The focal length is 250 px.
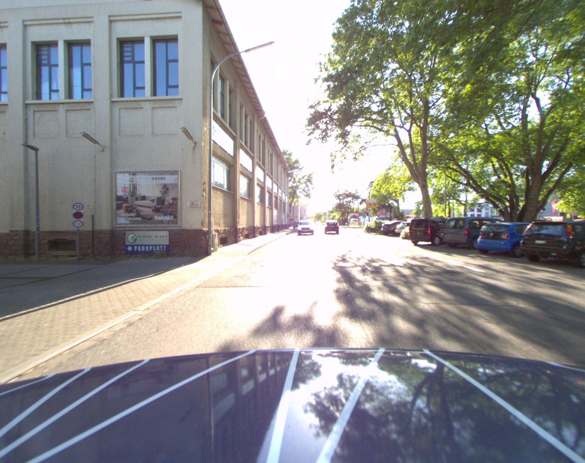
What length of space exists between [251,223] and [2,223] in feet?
43.4

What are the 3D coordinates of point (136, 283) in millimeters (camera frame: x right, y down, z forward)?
(-4492, 1474, 7362)

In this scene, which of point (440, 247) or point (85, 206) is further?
point (440, 247)

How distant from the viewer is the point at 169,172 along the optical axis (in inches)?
435

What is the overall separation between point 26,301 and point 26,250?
28.2ft

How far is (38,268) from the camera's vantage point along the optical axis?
998 cm

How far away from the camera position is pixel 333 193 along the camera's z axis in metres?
73.2

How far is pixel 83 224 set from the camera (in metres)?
11.5

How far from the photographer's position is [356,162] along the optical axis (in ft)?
91.7

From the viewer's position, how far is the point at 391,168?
2632cm

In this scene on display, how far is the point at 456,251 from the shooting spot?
13.1 m

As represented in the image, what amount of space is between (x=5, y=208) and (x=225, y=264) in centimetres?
1080

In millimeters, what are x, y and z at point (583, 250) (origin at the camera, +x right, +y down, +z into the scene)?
(9509, 602, 8001)

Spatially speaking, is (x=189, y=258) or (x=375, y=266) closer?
(x=375, y=266)

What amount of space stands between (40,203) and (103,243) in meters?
3.62

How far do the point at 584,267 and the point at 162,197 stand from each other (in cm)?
1564

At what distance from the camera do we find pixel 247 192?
19.8 meters

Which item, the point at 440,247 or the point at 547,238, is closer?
the point at 547,238

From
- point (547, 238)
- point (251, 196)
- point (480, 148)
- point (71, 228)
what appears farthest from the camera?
point (480, 148)

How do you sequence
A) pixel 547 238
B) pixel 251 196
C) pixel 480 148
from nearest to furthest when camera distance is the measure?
1. pixel 547 238
2. pixel 251 196
3. pixel 480 148

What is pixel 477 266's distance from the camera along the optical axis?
9.12 m

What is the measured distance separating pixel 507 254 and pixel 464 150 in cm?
1728

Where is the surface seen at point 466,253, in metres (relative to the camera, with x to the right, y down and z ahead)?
(8.76, 1.07, 12.50)
